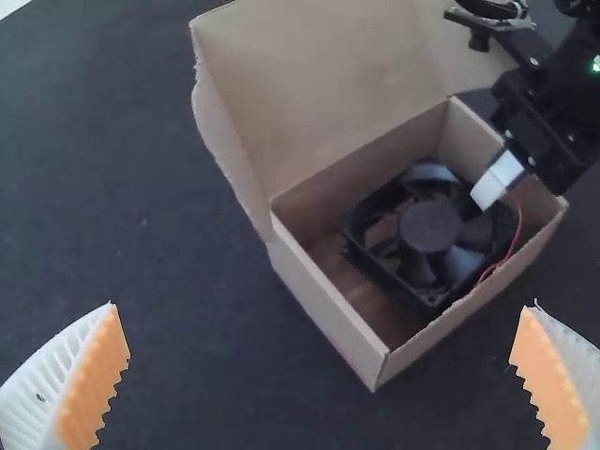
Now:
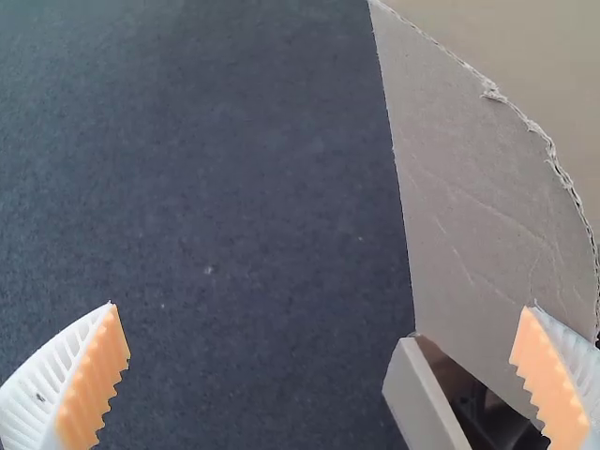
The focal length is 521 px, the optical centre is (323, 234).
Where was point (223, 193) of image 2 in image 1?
[142, 171]
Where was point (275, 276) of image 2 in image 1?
[186, 214]
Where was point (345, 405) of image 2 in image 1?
[248, 284]
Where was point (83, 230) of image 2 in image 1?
[52, 220]
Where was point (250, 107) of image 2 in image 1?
[150, 110]
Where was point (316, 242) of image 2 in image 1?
[209, 186]
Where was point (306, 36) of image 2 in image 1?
[181, 49]
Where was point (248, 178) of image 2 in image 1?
[157, 157]
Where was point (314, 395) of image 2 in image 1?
[227, 282]
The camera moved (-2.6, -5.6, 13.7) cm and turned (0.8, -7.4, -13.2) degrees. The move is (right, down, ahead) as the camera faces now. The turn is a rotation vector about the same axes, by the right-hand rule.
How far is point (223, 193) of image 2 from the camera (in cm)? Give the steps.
Same point in image 1: (142, 171)
Lens distortion: too large to triangulate
Estimated depth ≈ 34.1 cm
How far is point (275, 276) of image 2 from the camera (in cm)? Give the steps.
Same point in image 1: (186, 214)
Lens distortion: small
Without the rotation = (186, 214) rotated by (-0.8, 7.4, 13.2) degrees = (263, 199)
Disparity in y = 199 − 276 = -77 px
Pixels from centre = 199 − 234 = -35 px
Depth = (focal length × move down − pixels from centre × move ahead) / disparity = (521 × (-5.6) − (-35) × 13.7) / (-77) = (-2917.6 − (-479.5)) / (-77) = -2438.1 / (-77) = 31.7 cm
